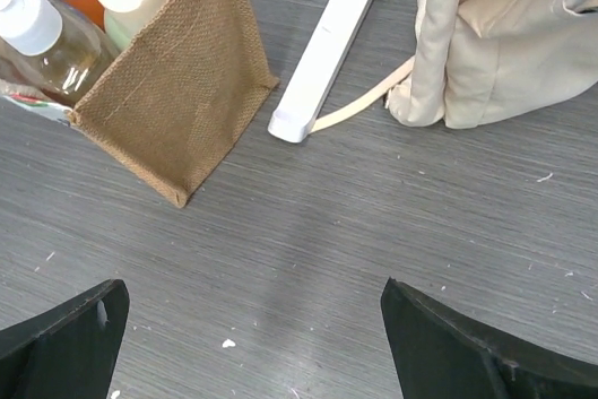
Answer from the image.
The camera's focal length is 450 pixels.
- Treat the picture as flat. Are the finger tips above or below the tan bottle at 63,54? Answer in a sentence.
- In the picture, the finger tips are below the tan bottle at 63,54.
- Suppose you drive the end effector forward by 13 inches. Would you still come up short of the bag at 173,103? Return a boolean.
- false
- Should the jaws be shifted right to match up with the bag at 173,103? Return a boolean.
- false
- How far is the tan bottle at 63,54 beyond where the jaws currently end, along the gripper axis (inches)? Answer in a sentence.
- The remaining forward travel before the fingers are even with the tan bottle at 63,54 is 5.9 inches.
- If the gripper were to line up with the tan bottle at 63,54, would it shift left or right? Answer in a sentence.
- Aligning the TCP with the tan bottle at 63,54 requires a shift to the left.
